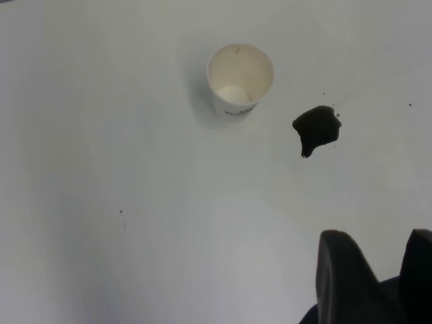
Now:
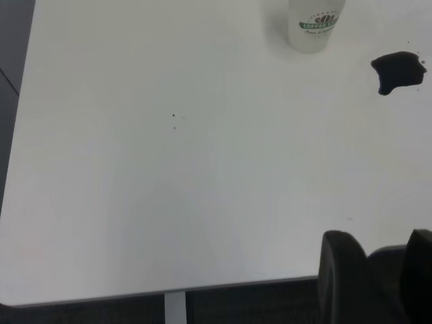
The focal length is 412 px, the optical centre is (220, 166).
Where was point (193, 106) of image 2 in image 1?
[138, 203]
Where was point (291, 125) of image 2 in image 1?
[231, 205]
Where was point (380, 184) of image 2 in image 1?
[312, 248]
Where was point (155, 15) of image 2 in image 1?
[75, 101]
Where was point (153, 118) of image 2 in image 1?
[103, 223]
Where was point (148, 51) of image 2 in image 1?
[79, 148]
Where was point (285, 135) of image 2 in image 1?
[228, 216]
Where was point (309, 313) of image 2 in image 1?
hidden
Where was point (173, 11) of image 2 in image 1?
[93, 93]
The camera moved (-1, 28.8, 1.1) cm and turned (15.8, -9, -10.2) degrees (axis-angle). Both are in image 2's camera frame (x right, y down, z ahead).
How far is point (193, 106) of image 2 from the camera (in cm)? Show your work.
Same point in image 1: (138, 203)
Lens distortion: small
Without the rotation = (138, 203) rotated by (-15.8, 9, 10.2) degrees = (185, 311)
Shift in y = 311 - 106 = 205 px
Pixels from centre = 311 - 166 = 145 px
Depth = (focal length · move down - pixels from centre · move ahead) / shift = (412 · 28.8 - 145 · 1.1) / 205 = (11865.6 - 159.5) / 205 = 11706.1 / 205 = 57.1 cm
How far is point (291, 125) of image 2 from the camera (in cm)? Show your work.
Same point in image 1: (231, 205)
Lens distortion: small
Without the rotation = (231, 205) rotated by (-15.8, 9, 10.2) degrees = (281, 335)
Shift in y = 335 - 125 = 210 px
Pixels from centre = 335 - 166 = 169 px
Depth = (focal length · move down - pixels from centre · move ahead) / shift = (412 · 28.8 - 169 · 1.1) / 210 = (11865.6 - 185.9) / 210 = 11679.7 / 210 = 55.6 cm
